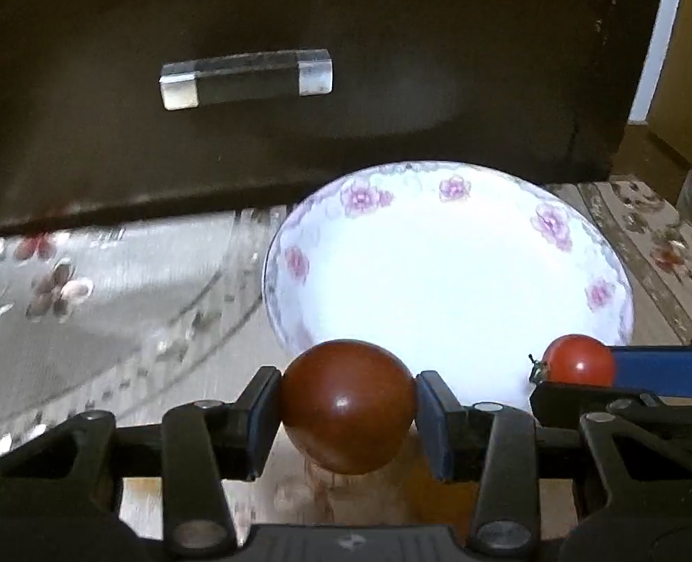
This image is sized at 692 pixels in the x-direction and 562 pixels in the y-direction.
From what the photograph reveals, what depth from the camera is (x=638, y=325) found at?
25.6cm

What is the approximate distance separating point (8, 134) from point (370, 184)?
0.710 ft

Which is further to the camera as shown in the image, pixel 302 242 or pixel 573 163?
pixel 573 163

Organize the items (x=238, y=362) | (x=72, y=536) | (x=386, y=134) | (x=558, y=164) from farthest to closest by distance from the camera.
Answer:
(x=558, y=164), (x=386, y=134), (x=238, y=362), (x=72, y=536)

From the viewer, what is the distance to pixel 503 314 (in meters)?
0.256

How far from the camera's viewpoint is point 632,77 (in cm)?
30.1

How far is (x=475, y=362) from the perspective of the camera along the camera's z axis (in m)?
0.235

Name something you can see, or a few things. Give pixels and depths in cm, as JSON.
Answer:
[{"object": "dark red tomato", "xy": [349, 404], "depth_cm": 13.1}]

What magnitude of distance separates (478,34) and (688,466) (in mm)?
265

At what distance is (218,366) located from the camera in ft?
0.780

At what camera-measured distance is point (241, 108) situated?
273 millimetres

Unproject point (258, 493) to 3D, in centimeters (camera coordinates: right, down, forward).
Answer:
(-3.5, 8.5, 19.4)

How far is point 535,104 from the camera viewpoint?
308 mm

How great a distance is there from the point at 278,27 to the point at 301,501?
225 mm

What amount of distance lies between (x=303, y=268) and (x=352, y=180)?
63 millimetres

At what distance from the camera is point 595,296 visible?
0.242 m

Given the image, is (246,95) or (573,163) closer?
(246,95)

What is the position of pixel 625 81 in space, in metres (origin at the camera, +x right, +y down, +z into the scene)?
(0.194, -0.137, 0.303)
